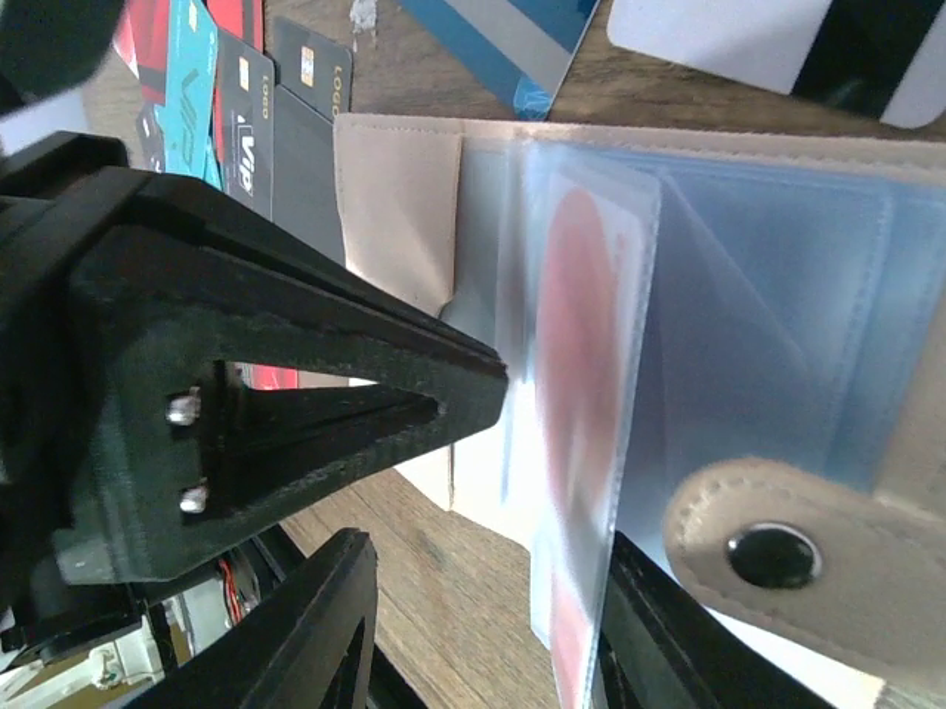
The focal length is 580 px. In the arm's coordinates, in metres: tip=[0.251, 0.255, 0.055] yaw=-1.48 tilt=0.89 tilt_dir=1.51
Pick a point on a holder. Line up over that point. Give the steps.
Holder: at (392, 207)
Where the gripper would land: (555, 521)
Offset right in the picture ≈ -0.073 m
Offset up in the picture ≈ 0.052 m
Picture right, in the arm's axes = (cos(yaw), sin(yaw)) = (cos(-1.48), sin(-1.48)) = (0.091, -0.996)
Picture up, in the arm's axes = (-sin(yaw), cos(yaw)) = (0.996, 0.091)
Move = offset right · picture right + offset up · picture up = -0.073 · (0.091, -0.996) + 0.052 · (0.996, 0.091) = (0.045, 0.077) m
Goal = tip + move = (0.251, 0.255) + (0.045, 0.077) = (0.296, 0.332) m
Distance to move = √(0.045² + 0.077²) = 0.089 m
Lined up to begin with (within 0.02 m)? 0.089 ≥ 0.02, so no
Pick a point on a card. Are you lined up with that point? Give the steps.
Card: at (591, 338)
Where the gripper would land: (555, 521)
Offset right in the picture ≈ 0.003 m
Offset up in the picture ≈ 0.035 m
Picture right, in the arm's axes = (cos(yaw), sin(yaw)) = (cos(-1.48), sin(-1.48)) = (0.091, -0.996)
Picture up, in the arm's axes = (-sin(yaw), cos(yaw)) = (0.996, 0.091)
Move = offset right · picture right + offset up · picture up = 0.003 · (0.091, -0.996) + 0.035 · (0.996, 0.091) = (0.035, 0.000) m
Goal = tip + move = (0.251, 0.255) + (0.035, 0.000) = (0.286, 0.255) m
Distance to move = √(0.035² + 0.000²) = 0.035 m
Lined up (within 0.02 m)? 0.035 ≥ 0.02, so no
